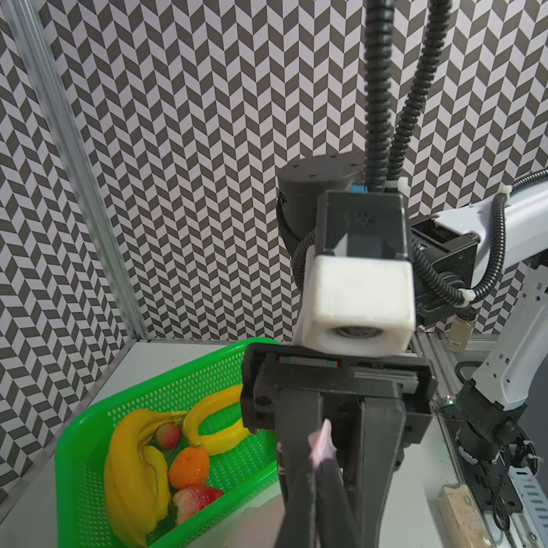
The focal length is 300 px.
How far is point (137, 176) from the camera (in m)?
0.618
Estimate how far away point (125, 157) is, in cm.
59.9
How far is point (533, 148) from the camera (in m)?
0.579
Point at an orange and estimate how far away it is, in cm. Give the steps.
Location: (190, 469)
Edges: (170, 468), (209, 468)
Size in the image = 209 - 170 = 39 px
True size ~ 5.9 cm
Depth = focal length * true size / size in the image = 300 * 5.9 / 39 = 45.4 cm
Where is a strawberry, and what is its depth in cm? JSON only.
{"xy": [192, 499], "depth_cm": 43.1}
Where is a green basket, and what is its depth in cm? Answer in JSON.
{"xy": [241, 463], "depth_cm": 52.1}
